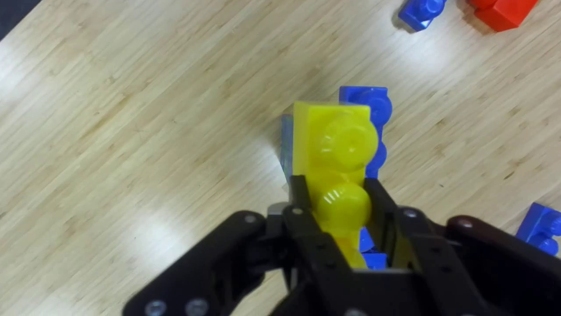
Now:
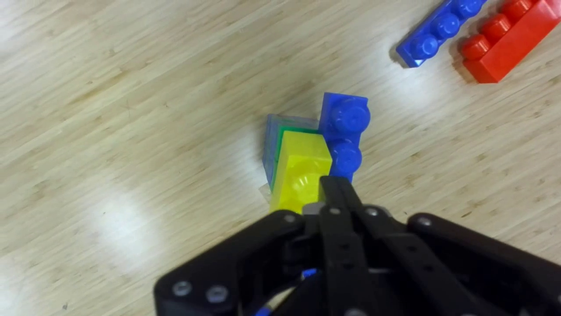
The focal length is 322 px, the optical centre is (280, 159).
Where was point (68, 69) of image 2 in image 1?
[74, 104]
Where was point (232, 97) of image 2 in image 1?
[237, 100]
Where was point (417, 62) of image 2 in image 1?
[424, 24]
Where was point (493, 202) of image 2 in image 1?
[537, 158]
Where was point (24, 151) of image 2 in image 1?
[49, 191]
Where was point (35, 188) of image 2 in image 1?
[66, 225]
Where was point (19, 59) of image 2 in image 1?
[28, 103]
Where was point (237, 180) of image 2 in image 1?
[259, 183]
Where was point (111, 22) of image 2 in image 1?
[105, 49]
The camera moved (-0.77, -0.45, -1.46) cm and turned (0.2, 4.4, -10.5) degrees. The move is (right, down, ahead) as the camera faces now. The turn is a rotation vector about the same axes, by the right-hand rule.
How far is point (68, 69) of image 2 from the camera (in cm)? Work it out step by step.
Same point in image 1: (74, 104)
Lens distortion: small
Corrected for the turn = (74, 104) rotated by (-0.2, -4.4, 10.5) degrees = (52, 61)
Disparity in x = 52 − 68 = -16 px
Pixels from centre = 52 − 280 = -228 px
Depth = (focal length × move right − pixels from centre × move ahead) ÷ disparity = (322 × (-0.77) − (-228) × (-1.46)) ÷ (-16) = (-247.94 − 332.88) ÷ (-16) = -580.82 ÷ (-16) = 36.3 cm
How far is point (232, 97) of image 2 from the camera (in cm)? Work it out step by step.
Same point in image 1: (237, 100)
Lens distortion: small
Corrected for the turn = (237, 100) rotated by (-0.2, -4.4, 10.5) degrees = (223, 91)
Disparity in x = 223 − 232 = -9 px, too small to triangulate
Depth ≈ 38.7 cm
